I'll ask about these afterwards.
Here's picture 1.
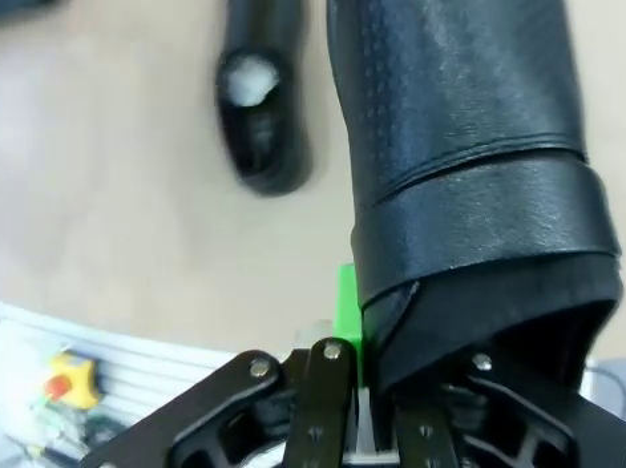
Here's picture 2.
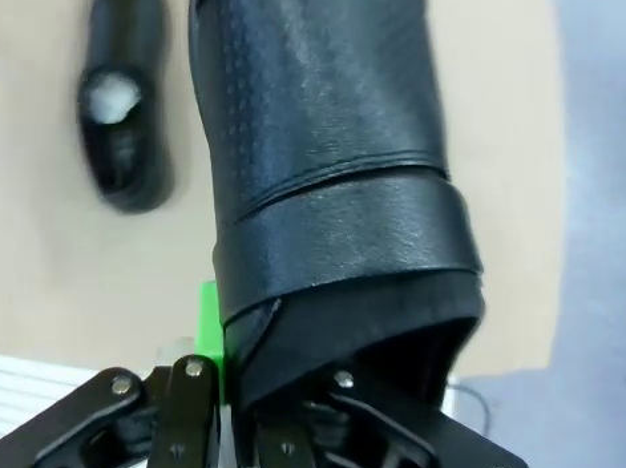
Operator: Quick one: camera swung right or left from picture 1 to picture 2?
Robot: right
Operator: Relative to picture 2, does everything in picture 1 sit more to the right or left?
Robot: right
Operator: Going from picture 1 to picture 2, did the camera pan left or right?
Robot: right
